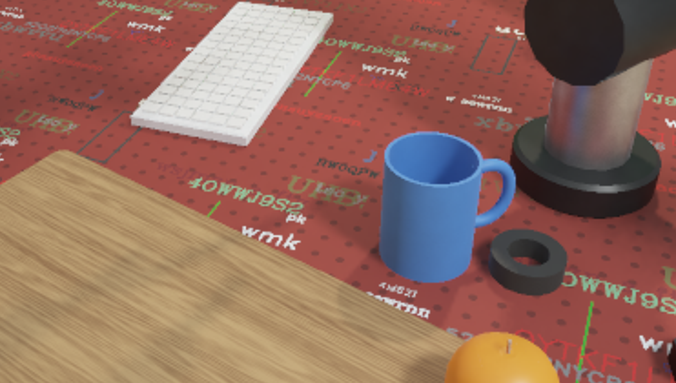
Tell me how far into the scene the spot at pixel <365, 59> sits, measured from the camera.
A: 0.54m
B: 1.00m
B
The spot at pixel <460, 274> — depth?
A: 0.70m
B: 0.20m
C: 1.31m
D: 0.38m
A
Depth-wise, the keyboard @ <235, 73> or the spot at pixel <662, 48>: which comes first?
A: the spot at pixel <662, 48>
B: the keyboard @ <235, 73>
A
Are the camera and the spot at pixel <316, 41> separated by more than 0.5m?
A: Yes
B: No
A
